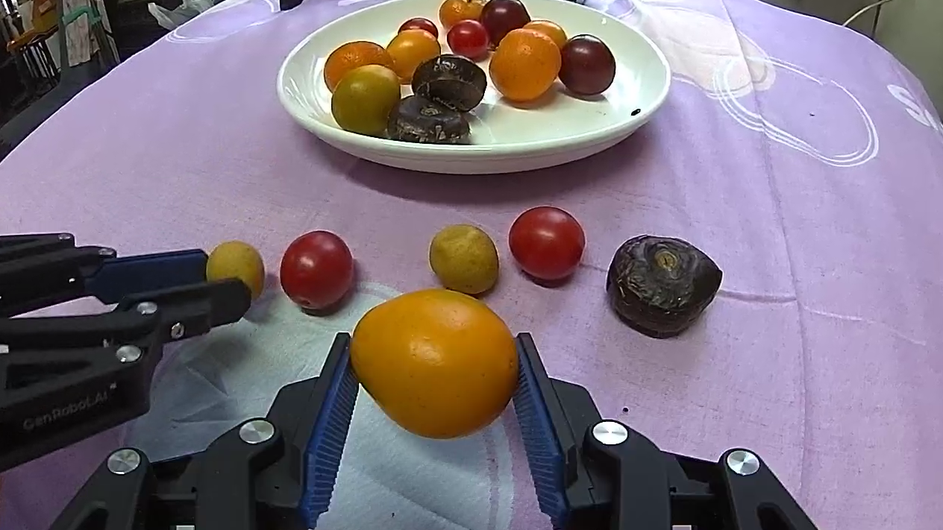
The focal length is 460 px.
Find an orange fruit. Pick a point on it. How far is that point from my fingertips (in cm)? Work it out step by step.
Where the fingertips would meet: pixel (438, 356), depth ~ 12.9 cm
Orange fruit: pixel (437, 361), depth ~ 9.6 cm
Ahead = object depth - fingertip depth = 9.6 - 12.9 = -3.3 cm
Right of the fingertips ~ -0.1 cm
Down from the fingertips ~ -0.8 cm
Distance = sqrt(ahead**2 + right**2 + down**2) = sqrt((-3.3)**2 + (-0.1)**2 + (-0.8)**2) = 3.4 cm
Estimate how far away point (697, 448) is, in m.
0.13
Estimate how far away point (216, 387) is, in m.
0.16
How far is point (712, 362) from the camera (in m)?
0.15
